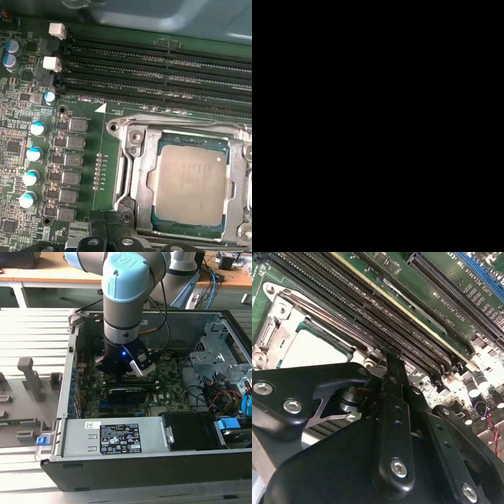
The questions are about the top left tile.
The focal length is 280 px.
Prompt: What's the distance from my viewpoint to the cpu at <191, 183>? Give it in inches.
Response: 7in

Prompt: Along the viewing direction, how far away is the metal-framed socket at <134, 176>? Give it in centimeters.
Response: 17cm

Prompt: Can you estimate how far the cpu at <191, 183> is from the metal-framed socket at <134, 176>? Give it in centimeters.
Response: 3cm

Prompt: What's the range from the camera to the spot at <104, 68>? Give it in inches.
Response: 7in

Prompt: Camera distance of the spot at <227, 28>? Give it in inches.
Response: 7in

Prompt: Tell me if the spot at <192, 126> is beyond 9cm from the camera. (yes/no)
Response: yes

